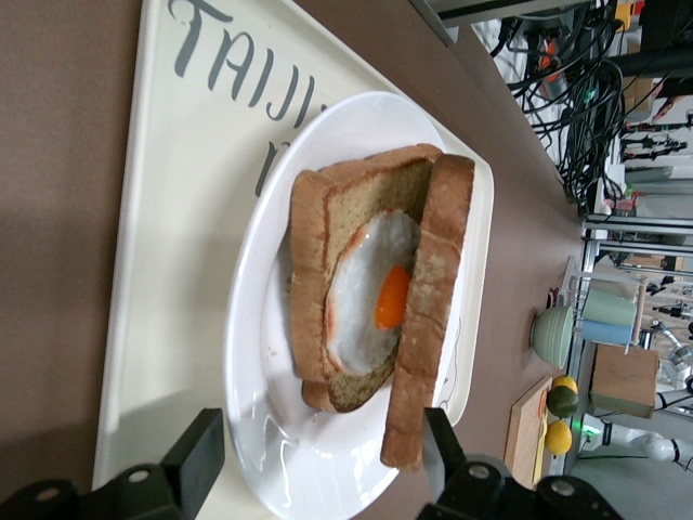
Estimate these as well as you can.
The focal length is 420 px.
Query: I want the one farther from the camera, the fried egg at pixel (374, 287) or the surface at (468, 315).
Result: surface at (468, 315)
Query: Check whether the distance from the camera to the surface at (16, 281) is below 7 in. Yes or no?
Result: yes
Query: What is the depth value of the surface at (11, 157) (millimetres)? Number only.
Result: 115
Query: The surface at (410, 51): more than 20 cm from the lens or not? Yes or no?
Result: yes
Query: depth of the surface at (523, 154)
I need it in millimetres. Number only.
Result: 580
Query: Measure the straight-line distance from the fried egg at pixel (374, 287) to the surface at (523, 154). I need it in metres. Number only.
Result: 0.47
